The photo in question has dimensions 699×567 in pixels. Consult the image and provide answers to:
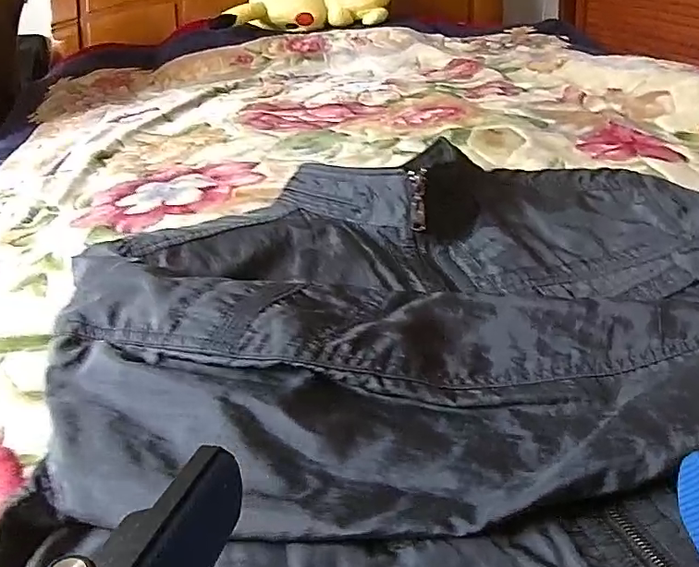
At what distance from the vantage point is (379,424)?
0.814 feet

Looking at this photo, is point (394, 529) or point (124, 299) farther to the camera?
point (124, 299)

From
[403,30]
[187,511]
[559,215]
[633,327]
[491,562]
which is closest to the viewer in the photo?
[187,511]

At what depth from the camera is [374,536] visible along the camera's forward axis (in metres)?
0.201

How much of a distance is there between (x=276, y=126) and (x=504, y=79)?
0.473 metres

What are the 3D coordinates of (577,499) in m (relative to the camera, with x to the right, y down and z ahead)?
(0.083, 0.082, 0.191)

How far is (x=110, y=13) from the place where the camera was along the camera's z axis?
149.6 centimetres

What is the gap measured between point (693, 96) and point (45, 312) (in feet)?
2.879

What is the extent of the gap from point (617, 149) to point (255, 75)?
0.840 metres

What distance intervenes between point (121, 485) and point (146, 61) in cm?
141.4

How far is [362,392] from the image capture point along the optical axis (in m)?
0.266

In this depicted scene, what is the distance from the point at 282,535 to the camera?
20.4 centimetres

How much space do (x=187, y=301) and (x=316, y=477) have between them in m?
0.130

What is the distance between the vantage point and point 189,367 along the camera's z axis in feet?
0.929

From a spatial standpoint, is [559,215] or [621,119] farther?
[621,119]

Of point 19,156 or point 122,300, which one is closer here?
point 122,300

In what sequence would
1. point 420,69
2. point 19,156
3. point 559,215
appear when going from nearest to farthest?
point 559,215, point 19,156, point 420,69

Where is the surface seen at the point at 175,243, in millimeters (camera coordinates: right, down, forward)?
(-127, -29, 401)

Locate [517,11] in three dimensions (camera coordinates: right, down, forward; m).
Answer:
(0.566, -0.992, 1.836)

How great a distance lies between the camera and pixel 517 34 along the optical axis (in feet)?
4.978

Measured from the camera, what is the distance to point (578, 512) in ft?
0.653

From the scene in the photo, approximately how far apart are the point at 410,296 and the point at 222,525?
0.814 feet

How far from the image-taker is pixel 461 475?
0.219 metres
